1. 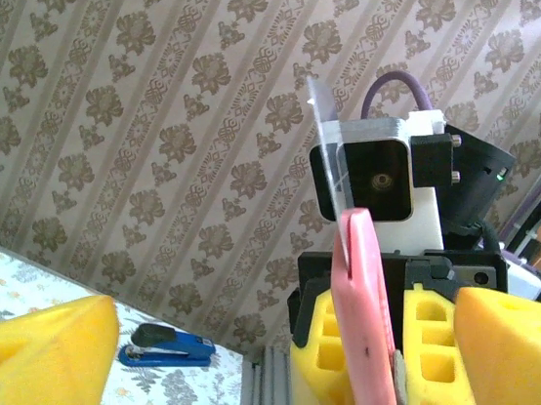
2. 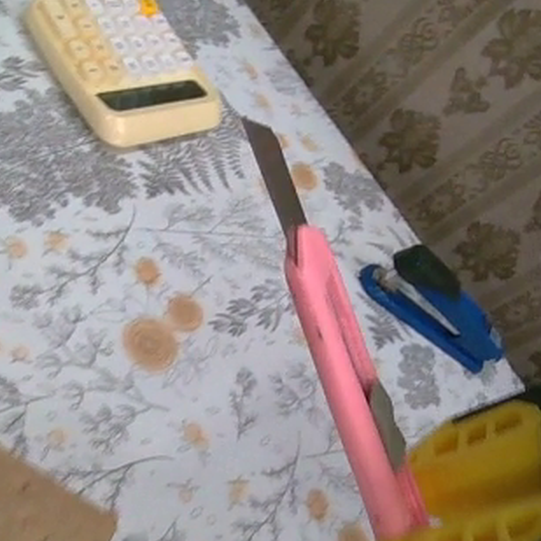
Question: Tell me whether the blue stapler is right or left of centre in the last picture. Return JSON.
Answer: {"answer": "right"}

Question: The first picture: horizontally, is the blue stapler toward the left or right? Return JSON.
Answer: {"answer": "left"}

